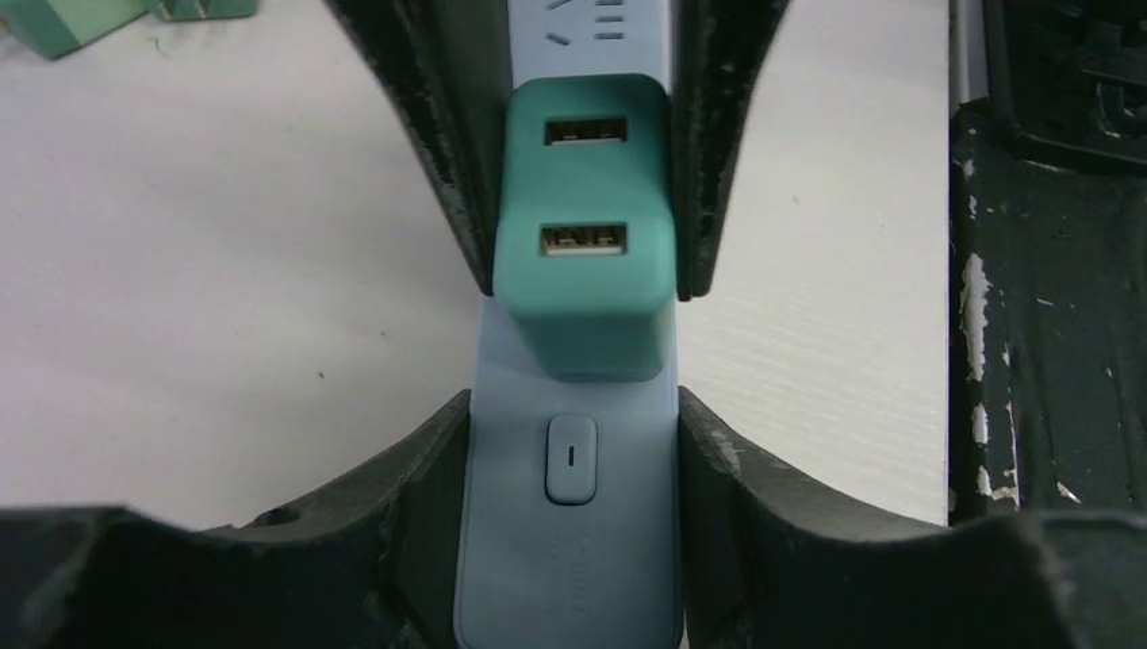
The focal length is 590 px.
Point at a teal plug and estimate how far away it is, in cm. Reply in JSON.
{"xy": [587, 249], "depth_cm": 8.2}
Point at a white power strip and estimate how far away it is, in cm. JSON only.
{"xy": [575, 37], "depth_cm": 14.1}
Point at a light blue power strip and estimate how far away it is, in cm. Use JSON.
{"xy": [567, 548], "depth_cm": 11.0}
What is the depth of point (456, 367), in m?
0.167
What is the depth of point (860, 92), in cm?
23.1
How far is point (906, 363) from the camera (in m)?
0.172
